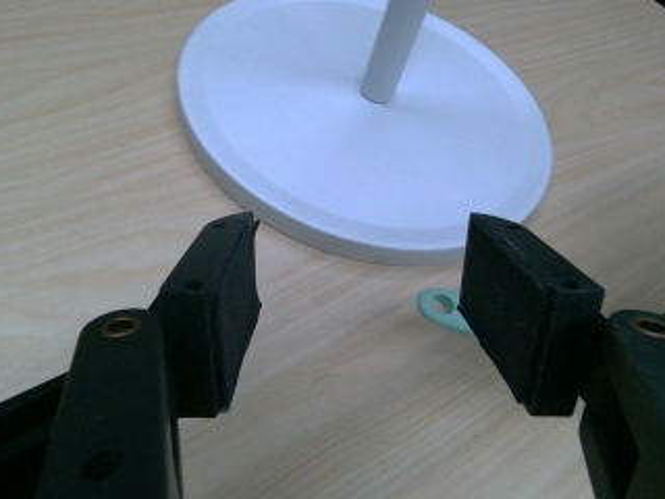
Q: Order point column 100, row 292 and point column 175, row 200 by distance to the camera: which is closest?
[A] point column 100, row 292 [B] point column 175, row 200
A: [A]
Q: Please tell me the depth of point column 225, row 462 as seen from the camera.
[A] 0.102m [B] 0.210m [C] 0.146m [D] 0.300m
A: [C]
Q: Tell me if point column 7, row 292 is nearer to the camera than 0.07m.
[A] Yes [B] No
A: [B]
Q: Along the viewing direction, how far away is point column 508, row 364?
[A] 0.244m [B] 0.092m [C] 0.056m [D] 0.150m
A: [B]
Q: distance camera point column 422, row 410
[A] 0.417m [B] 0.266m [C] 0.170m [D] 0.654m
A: [C]
